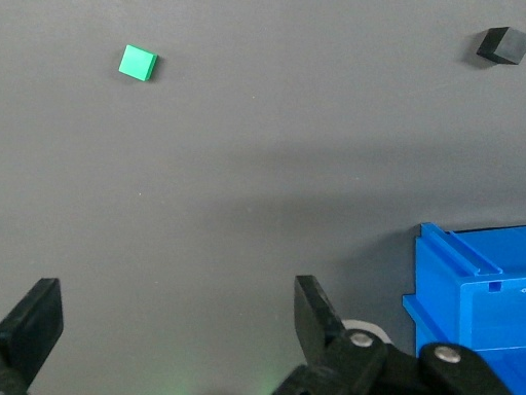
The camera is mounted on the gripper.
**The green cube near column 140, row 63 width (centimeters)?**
4.1 cm

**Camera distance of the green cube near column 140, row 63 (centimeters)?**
50.0 cm

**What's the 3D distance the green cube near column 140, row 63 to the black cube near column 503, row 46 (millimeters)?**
438 mm

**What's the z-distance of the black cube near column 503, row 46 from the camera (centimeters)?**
46.9 cm

